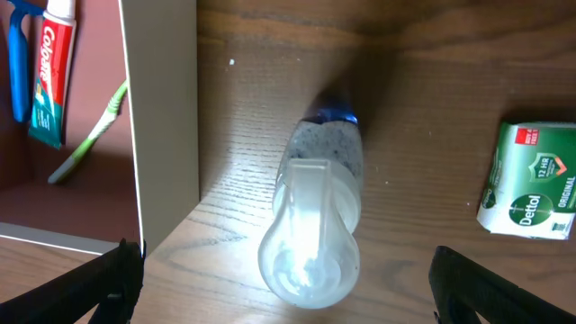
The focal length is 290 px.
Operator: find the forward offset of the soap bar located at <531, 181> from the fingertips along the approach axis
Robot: 4.4 in
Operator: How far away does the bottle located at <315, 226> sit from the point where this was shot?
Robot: 3.5 in
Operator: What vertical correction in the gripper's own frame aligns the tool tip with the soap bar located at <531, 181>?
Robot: 1.1 in down
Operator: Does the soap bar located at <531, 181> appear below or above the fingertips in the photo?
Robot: above
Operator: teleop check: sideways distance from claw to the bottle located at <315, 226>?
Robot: 0.4 in right
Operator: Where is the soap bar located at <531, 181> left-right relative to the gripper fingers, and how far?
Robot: 6.9 in right
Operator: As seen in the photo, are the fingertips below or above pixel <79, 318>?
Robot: above
